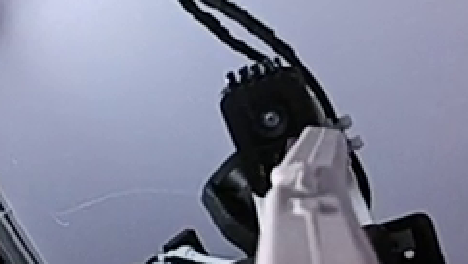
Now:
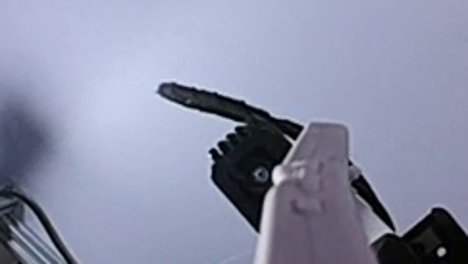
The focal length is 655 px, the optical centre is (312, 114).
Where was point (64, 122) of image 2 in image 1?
[15, 6]
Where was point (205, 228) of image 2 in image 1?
[119, 153]
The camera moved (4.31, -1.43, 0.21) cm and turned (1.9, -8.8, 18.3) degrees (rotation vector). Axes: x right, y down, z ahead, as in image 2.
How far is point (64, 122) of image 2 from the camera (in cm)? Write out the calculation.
Same point in image 1: (15, 6)
Lens distortion: too large to triangulate
Estimated depth ≈ 74.3 cm
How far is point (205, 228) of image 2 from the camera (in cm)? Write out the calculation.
Same point in image 1: (119, 153)
Lens distortion: too large to triangulate
Estimated depth ≈ 73.5 cm
